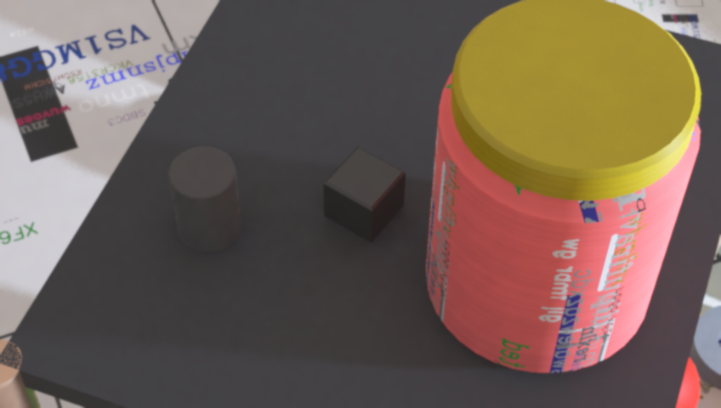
Looking at this photo, what's the depth of the jar at column 558, row 180? -> Approx. 414 mm.
Looking at this photo, what's the depth of the surface at column 102, row 89? -> Approx. 1178 mm.
Looking at this photo, what's the depth of the surface at column 246, row 127? -> Approx. 576 mm.
Looking at this photo, what's the depth of the surface at column 173, row 404? -> Approx. 495 mm.
Looking at this photo, what's the depth of the surface at column 683, row 12? -> Approx. 1241 mm.
Looking at this photo, what's the depth of the surface at column 363, row 53? -> Approx. 602 mm.
Measure the straight-line distance from the jar at column 558, row 180 to the surface at column 363, row 53. -> Approx. 206 mm.
In three-dimensional space, how far apart are the surface at column 683, row 12 and the surface at column 102, row 89? -> Approx. 529 mm.
